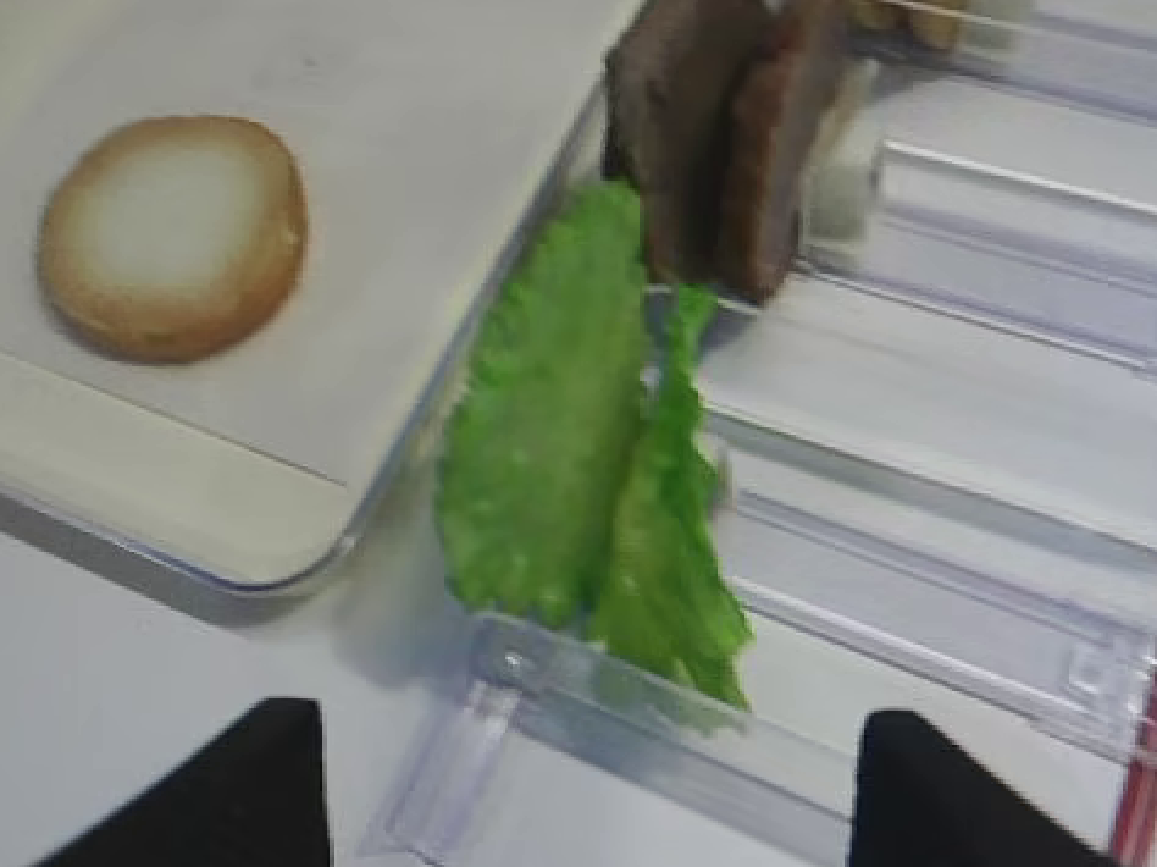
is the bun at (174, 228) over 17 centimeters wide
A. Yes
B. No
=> B
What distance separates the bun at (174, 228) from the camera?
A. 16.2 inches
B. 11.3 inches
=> A
